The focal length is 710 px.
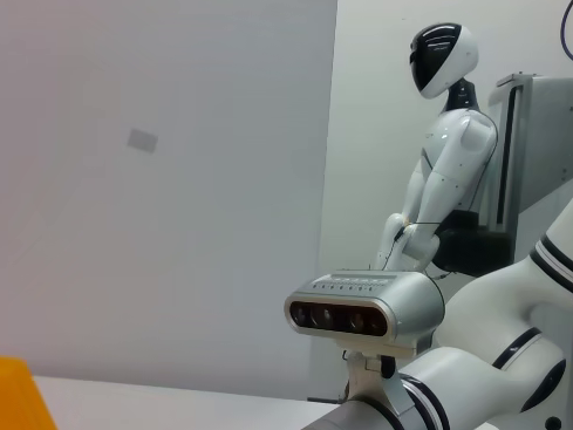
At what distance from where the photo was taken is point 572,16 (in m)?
2.529

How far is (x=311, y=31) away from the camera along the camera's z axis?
756 millimetres

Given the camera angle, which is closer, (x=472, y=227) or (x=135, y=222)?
(x=135, y=222)

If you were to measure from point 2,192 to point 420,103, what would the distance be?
1.951 metres

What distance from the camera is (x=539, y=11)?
2.489 m

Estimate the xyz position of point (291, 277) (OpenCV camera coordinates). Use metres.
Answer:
(0.005, 0.068, 0.779)

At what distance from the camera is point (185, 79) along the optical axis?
0.769 metres

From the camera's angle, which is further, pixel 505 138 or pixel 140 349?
pixel 505 138

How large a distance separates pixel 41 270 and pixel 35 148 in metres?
0.134

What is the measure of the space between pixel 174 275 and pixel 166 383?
0.121m

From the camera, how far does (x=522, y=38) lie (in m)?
2.502

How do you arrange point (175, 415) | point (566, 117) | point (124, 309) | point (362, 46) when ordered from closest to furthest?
point (175, 415)
point (124, 309)
point (566, 117)
point (362, 46)

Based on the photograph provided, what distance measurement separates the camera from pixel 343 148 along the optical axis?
2578 millimetres

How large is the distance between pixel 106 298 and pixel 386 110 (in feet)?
6.235

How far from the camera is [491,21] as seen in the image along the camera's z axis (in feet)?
8.214

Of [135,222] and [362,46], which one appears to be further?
[362,46]

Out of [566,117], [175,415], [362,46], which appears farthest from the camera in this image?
[362,46]

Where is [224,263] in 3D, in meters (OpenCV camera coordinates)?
(-0.068, 0.053, 0.783)

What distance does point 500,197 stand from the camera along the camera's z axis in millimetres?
1919

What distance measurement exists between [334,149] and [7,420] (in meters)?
2.209

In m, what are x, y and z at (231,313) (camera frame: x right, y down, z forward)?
(-0.061, 0.109, 0.787)

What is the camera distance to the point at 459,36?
1.956m

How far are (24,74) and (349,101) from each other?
1.871m
